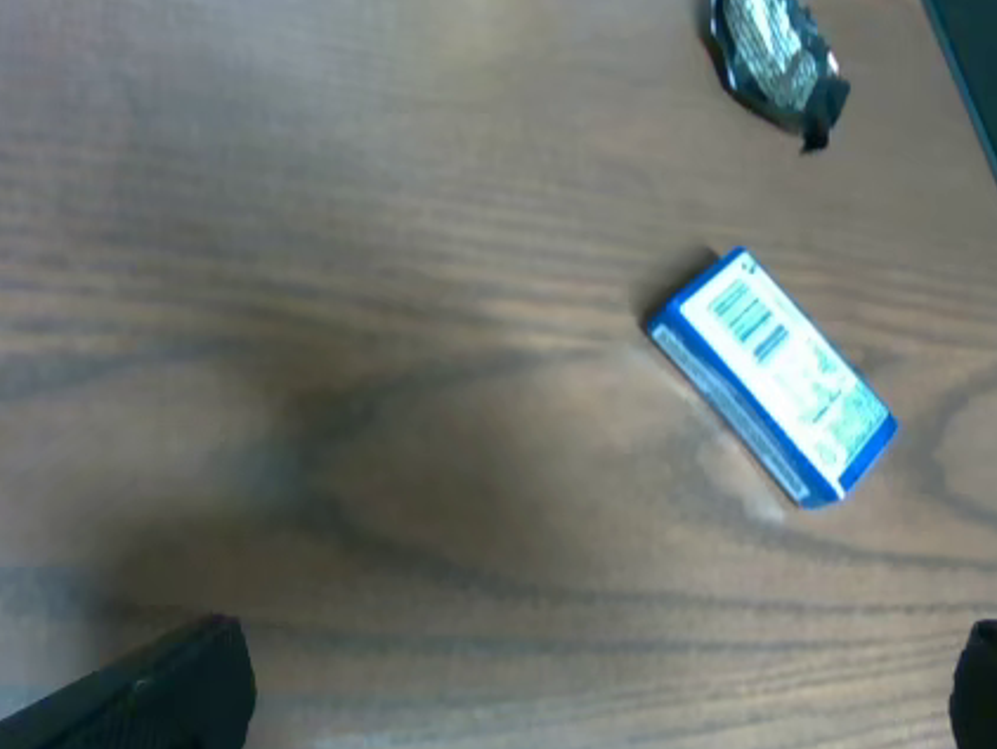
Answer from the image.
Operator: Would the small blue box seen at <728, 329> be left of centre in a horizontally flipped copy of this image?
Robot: Yes
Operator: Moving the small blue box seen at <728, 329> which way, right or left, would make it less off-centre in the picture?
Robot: Left
